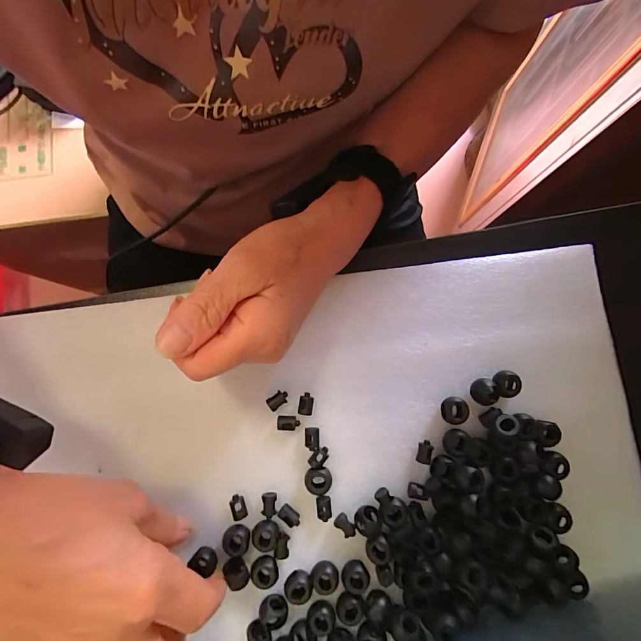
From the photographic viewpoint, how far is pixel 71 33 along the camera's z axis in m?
0.181

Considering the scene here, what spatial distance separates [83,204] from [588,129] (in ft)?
2.288

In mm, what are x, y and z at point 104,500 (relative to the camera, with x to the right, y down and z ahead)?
(-98, 82, 165)

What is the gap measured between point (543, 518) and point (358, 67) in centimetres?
30.1

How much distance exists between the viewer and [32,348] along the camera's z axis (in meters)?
0.252

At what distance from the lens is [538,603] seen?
220mm

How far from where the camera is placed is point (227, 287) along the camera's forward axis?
17.9 centimetres

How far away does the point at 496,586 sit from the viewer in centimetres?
21.9

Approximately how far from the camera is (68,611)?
0.145m

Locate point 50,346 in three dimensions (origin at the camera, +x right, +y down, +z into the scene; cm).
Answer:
(-18.6, 1.8, 25.1)

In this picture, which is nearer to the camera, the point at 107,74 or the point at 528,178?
the point at 107,74

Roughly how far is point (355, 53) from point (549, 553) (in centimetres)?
32.4

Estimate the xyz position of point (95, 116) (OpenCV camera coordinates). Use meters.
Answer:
(-0.141, -0.128, 0.228)

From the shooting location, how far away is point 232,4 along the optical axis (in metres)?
0.190

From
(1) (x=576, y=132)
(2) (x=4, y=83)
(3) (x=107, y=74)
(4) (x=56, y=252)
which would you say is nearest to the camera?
(3) (x=107, y=74)

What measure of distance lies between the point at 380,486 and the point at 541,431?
11.1 centimetres

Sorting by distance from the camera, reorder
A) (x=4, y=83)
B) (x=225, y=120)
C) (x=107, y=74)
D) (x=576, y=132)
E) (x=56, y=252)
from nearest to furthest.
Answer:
(x=107, y=74), (x=225, y=120), (x=576, y=132), (x=4, y=83), (x=56, y=252)

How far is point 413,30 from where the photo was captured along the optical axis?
0.732ft

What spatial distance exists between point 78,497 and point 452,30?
33.2 centimetres

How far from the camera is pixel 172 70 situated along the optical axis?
21.0cm

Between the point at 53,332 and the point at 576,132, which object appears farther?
the point at 576,132

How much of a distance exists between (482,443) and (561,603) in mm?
99

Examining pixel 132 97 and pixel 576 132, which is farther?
pixel 576 132
